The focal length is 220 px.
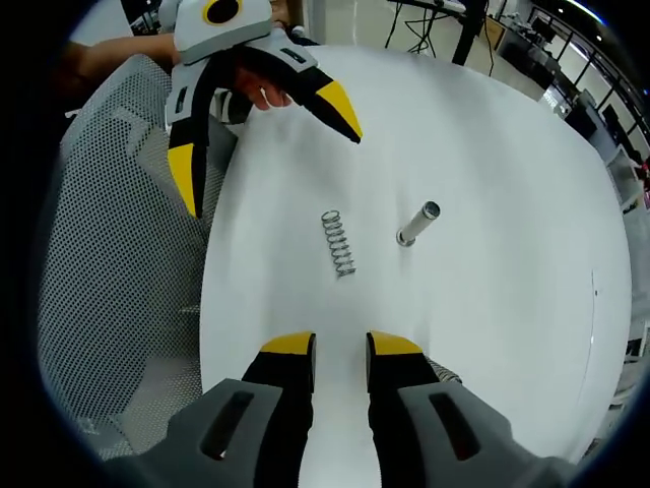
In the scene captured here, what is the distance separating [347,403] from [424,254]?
13.8 cm

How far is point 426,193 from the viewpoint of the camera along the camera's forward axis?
188 mm

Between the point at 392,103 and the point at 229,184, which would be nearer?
the point at 229,184

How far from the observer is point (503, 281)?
15.9 centimetres

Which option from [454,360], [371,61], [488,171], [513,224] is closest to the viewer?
[454,360]

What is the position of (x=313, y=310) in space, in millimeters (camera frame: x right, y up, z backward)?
(-15, -54, -159)

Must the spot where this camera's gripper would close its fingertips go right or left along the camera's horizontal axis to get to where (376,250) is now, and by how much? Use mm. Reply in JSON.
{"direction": "right", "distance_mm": 31}

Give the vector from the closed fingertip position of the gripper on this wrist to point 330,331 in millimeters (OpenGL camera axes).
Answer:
(-6, -8, -28)

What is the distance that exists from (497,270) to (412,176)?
0.416 feet

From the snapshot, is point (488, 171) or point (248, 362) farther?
point (488, 171)

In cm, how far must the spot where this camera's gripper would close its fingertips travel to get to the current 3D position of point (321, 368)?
4.3

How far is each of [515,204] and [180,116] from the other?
333 millimetres

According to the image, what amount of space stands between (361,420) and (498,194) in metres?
0.266

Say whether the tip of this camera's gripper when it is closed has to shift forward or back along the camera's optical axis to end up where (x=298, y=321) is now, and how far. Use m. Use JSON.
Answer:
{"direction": "forward", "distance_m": 0.031}

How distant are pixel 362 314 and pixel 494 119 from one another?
1.167 feet

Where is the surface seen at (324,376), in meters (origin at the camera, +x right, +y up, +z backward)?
(-0.007, -0.106, -0.142)

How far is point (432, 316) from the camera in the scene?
154 mm

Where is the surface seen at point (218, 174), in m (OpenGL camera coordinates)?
(-0.129, 0.074, -0.211)

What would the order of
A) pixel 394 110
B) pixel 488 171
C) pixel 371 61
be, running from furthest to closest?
pixel 371 61 > pixel 394 110 > pixel 488 171

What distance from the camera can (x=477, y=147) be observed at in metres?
0.210

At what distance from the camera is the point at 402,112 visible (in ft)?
0.739

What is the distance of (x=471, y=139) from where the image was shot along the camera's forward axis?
214mm

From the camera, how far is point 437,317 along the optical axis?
0.153 meters

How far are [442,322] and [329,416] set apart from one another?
0.395ft

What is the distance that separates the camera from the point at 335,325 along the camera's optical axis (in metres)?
0.155

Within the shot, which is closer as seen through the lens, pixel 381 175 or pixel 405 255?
pixel 405 255

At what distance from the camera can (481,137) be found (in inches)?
8.51
